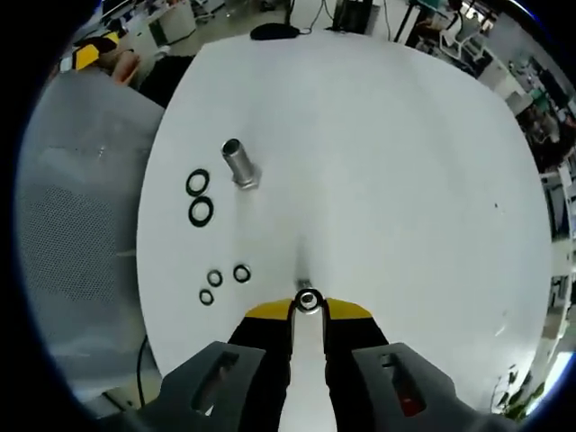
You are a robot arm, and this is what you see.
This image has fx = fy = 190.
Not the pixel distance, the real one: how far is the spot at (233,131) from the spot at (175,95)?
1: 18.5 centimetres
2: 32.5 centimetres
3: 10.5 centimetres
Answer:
1: 18.5 centimetres
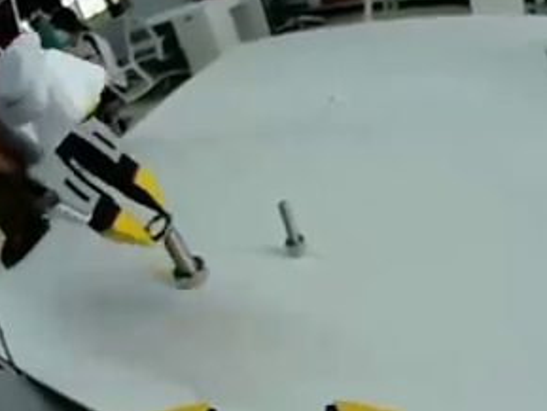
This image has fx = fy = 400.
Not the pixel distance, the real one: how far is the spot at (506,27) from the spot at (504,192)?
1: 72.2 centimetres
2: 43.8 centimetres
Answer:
1: 72.2 centimetres
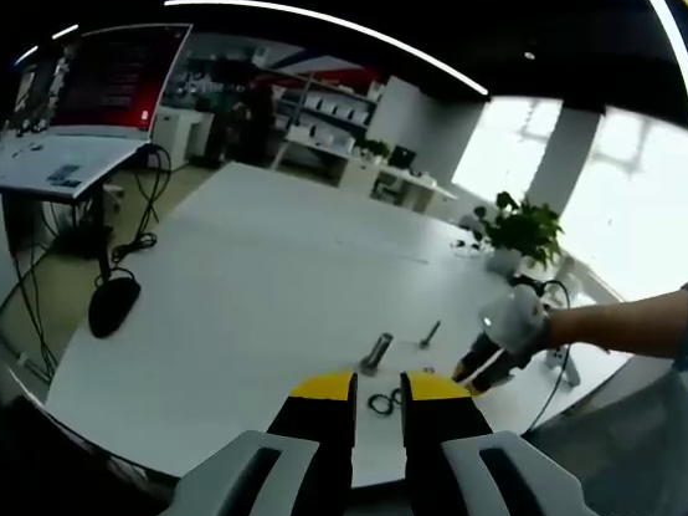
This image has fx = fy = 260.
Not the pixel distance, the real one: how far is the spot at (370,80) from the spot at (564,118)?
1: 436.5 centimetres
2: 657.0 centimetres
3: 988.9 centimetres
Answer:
1: 436.5 centimetres
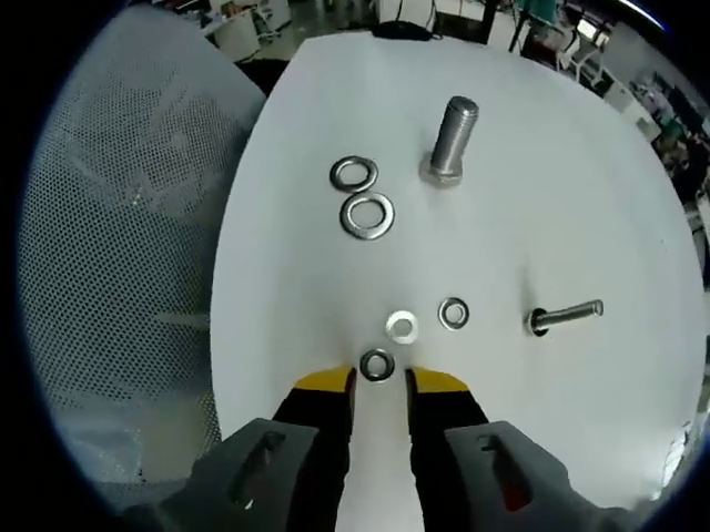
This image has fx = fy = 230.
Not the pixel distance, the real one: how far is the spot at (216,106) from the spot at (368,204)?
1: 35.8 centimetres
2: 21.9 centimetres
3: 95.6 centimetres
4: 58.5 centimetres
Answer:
2: 21.9 centimetres
